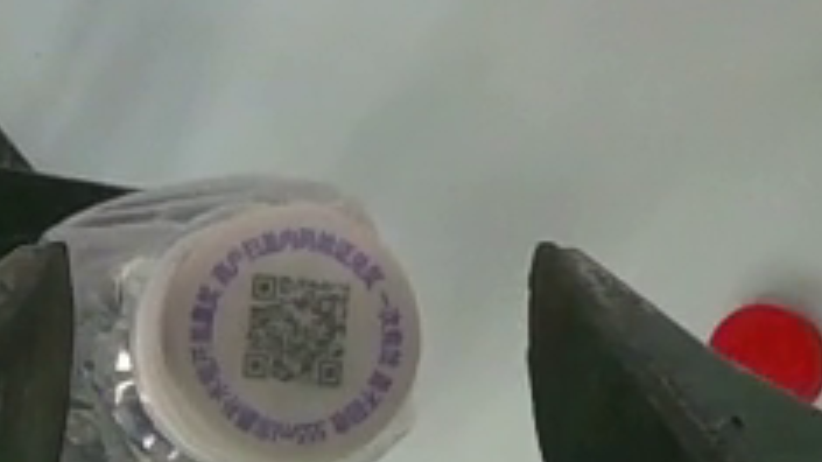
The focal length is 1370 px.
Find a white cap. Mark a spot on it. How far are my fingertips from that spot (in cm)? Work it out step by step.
Where the fingertips would meet: pixel (298, 272), depth ≈ 14.9 cm
White cap: pixel (274, 334), depth ≈ 14.9 cm
Forward = object depth - fingertip depth = 14.9 - 14.9 = 0.0 cm
Right of the fingertips ≈ -0.3 cm
Down from the fingertips ≈ 0.7 cm
Distance = √(forward² + right² + down²) = √(0.0² + (-0.3)² + 0.7²) = 0.8 cm
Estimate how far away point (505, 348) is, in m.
0.44
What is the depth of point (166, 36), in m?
0.60
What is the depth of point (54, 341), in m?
0.14
